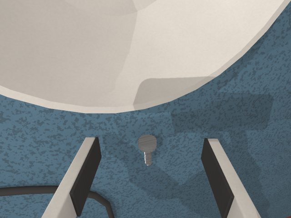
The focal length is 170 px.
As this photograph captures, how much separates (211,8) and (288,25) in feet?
0.27

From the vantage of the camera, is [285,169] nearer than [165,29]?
No

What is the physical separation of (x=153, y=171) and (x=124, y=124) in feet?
0.22

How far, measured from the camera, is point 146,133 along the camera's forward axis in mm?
137

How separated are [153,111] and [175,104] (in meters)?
0.02

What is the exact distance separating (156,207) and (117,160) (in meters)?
0.11

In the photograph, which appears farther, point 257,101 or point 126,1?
point 257,101

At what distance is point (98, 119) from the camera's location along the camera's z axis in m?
0.12

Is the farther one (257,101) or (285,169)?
(285,169)

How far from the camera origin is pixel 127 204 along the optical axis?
187 mm

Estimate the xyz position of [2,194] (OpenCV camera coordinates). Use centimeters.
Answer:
(-10.2, 6.1, 12.1)

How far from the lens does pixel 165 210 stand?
0.730ft

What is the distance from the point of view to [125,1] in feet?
0.26

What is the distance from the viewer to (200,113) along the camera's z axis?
5.61 inches

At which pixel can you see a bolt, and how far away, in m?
(147,146), 0.126 m

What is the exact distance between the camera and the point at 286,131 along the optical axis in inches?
7.93

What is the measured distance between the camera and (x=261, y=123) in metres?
0.18

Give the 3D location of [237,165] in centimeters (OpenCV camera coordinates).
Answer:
(11.3, 7.0, 21.1)
